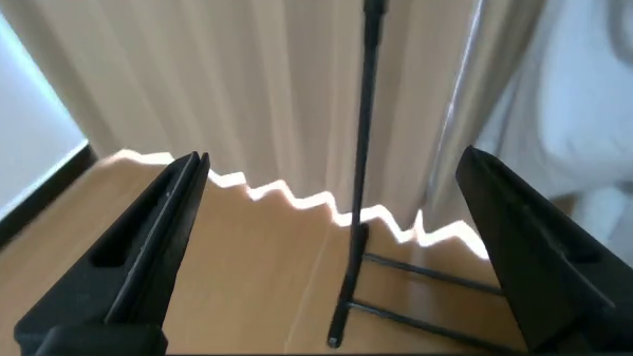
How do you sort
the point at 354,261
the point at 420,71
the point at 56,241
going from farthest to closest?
the point at 56,241 > the point at 354,261 > the point at 420,71

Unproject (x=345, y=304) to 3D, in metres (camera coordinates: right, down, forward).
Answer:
(0.082, 0.371, 1.008)

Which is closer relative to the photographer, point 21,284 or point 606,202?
point 606,202

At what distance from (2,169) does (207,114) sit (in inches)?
33.79

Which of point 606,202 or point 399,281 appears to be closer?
point 606,202

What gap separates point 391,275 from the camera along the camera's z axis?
1078mm

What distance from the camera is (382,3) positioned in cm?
45.3

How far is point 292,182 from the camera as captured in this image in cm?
123.2

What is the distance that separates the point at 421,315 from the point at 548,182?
0.566m

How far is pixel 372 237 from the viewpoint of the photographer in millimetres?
1169

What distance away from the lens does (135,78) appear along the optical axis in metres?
1.112

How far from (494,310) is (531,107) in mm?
624

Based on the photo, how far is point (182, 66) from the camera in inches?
39.06

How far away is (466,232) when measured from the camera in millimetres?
1131

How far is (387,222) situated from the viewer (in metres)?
1.201

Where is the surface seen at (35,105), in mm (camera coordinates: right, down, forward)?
(-1121, -291, 1325)

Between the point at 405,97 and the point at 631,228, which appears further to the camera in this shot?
the point at 405,97

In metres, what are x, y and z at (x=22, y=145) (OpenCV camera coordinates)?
(-1.161, -0.129, 1.312)

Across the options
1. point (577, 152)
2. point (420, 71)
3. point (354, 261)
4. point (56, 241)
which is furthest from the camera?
point (56, 241)

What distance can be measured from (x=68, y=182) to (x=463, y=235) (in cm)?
163.0

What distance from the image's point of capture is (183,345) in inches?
38.26

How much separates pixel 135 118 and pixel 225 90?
51.7cm

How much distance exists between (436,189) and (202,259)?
2.596ft
